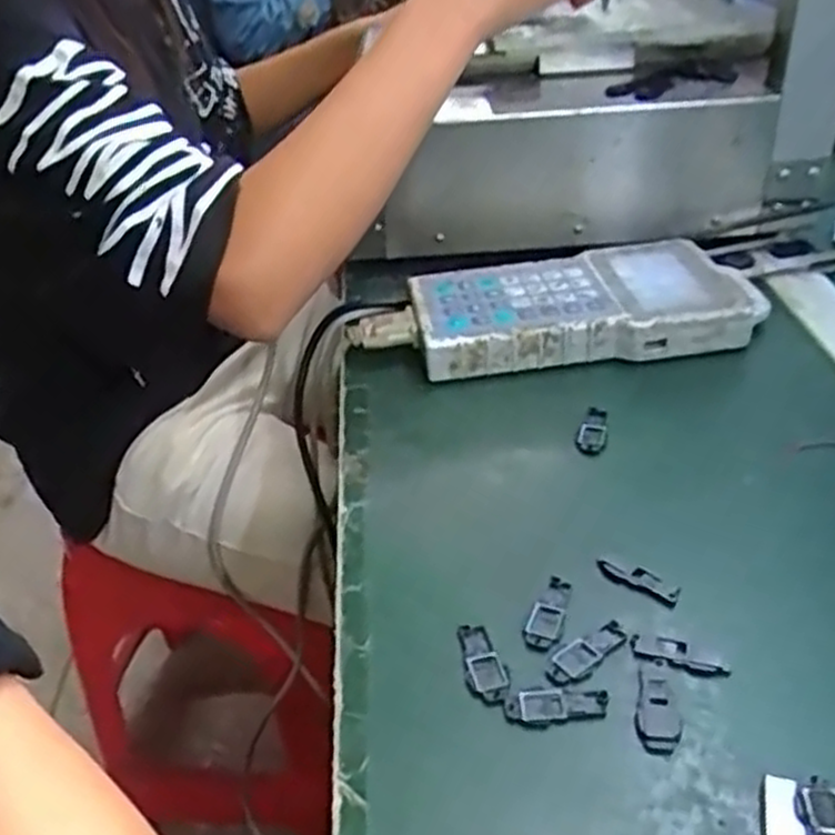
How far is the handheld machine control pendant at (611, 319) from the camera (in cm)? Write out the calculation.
Endpoints: (419, 333), (761, 292)
Actual size ≈ 22.5 cm
Size in pixels = sqrt((761 - 419)^2 + (333 - 292)^2) = 344 px
Focal length ≈ 880 px
Depth = focal length * actual size / size in pixels = 880 * 22.5 / 344 = 57.6 cm
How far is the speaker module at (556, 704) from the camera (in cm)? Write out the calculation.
Endpoints: (503, 708), (607, 704)
Actual size ≈ 4.1 cm
Size in pixels = sqrt((607 - 503)^2 + (708 - 704)^2) = 104 px
Depth = focal length * actual size / size in pixels = 880 * 4.1 / 104 = 34.7 cm
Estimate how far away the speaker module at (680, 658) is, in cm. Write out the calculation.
Endpoints: (630, 640), (730, 671)
Actual size ≈ 4.3 cm
Size in pixels = sqrt((730 - 630)^2 + (671 - 640)^2) = 105 px
Depth = focal length * actual size / size in pixels = 880 * 4.3 / 105 = 36.0 cm
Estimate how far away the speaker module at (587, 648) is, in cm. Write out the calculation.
Endpoints: (547, 677), (625, 631)
Actual size ≈ 3.8 cm
Size in pixels = sqrt((625 - 547)^2 + (677 - 631)^2) = 91 px
Depth = focal length * actual size / size in pixels = 880 * 3.8 / 91 = 36.7 cm
